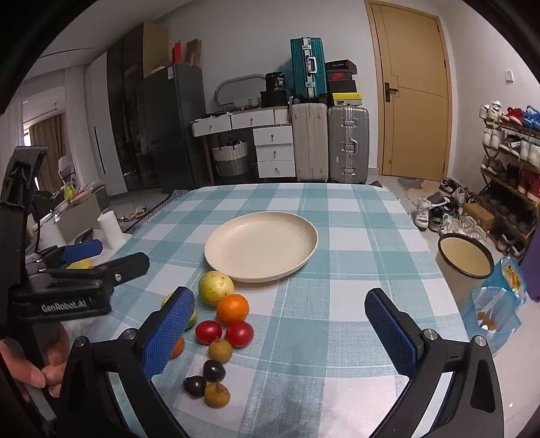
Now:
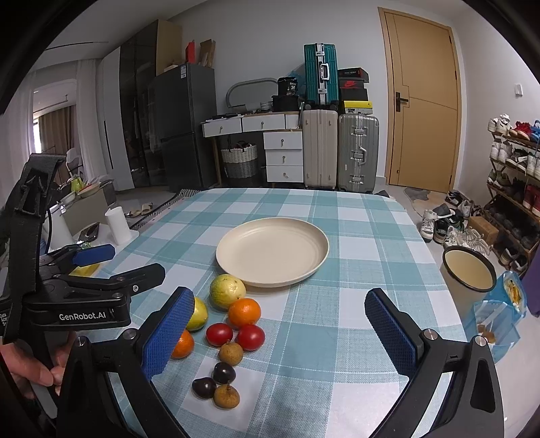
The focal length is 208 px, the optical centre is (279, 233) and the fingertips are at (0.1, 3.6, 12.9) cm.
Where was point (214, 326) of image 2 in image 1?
[203, 324]
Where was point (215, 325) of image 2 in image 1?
[204, 323]
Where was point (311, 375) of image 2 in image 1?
[302, 370]
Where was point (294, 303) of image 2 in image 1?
[283, 297]
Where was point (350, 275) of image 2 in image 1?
[341, 267]
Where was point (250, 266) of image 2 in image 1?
[239, 262]
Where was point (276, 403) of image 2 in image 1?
[267, 400]
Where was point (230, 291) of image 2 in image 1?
[217, 287]
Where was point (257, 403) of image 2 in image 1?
[248, 400]
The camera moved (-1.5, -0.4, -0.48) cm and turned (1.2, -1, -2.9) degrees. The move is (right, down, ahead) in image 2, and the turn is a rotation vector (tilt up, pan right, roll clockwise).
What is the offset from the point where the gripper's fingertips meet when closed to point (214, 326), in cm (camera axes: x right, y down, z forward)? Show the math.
Match in image 1: (203, 324)
Lens distortion: too large to triangulate
Depth by eye ≈ 22.6 cm
Right of the camera ≈ -7.9 cm
Down from the camera ≈ 11.4 cm
Offset = (right, down, depth) - fingertips = (-7.9, 11.4, 22.6) - (0.1, 3.6, 12.9) = (-8.0, 7.8, 9.7) cm
Between the fingers? no
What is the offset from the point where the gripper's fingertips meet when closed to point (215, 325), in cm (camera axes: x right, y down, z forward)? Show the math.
Match in image 1: (204, 323)
Lens distortion: too large to triangulate
Depth by eye ≈ 22.8 cm
Right of the camera ≈ -7.9 cm
Down from the camera ≈ 11.3 cm
Offset = (right, down, depth) - fingertips = (-7.9, 11.3, 22.8) - (0.1, 3.6, 12.9) = (-8.0, 7.7, 9.9) cm
Between the fingers? no
